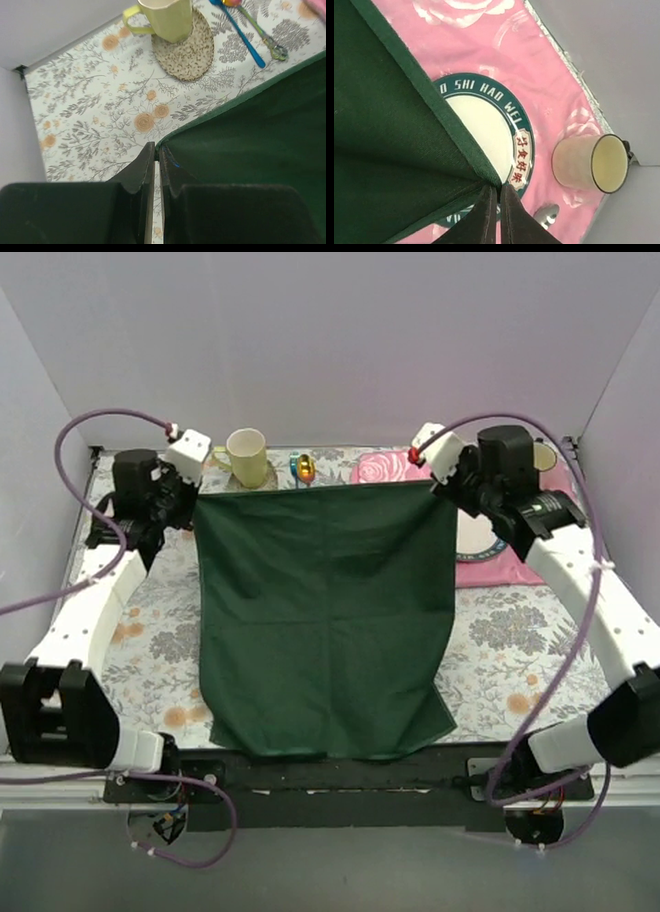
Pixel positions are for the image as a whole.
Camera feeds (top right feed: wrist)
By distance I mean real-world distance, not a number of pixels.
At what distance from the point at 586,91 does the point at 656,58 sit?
0.15 m

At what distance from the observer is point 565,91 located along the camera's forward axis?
514 mm

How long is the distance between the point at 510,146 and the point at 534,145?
0.123 ft

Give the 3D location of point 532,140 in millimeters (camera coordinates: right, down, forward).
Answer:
(52, 29, 468)

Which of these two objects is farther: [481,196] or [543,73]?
[543,73]

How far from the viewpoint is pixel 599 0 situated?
467mm

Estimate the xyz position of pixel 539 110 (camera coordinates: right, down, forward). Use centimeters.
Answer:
(6.6, -1.6, 49.2)

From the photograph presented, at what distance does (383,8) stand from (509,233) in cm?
35.2

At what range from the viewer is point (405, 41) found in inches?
15.20

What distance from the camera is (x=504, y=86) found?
0.45m

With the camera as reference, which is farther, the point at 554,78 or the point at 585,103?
the point at 585,103

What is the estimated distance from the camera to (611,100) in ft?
1.93

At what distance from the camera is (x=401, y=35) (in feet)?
1.26

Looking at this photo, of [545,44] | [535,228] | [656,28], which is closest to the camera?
[535,228]

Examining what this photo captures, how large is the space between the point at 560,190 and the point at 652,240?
17.4cm

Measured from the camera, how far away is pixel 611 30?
48.7cm

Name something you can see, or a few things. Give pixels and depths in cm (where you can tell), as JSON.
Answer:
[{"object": "pink rose placemat", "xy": [486, 34], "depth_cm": 44.5}, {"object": "silver spoon", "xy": [547, 213], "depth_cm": 47.9}, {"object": "plate", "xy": [486, 131], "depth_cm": 43.7}, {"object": "napkin", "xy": [340, 115]}, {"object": "cup", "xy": [591, 163], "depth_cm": 44.3}]

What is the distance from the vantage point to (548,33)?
540 millimetres
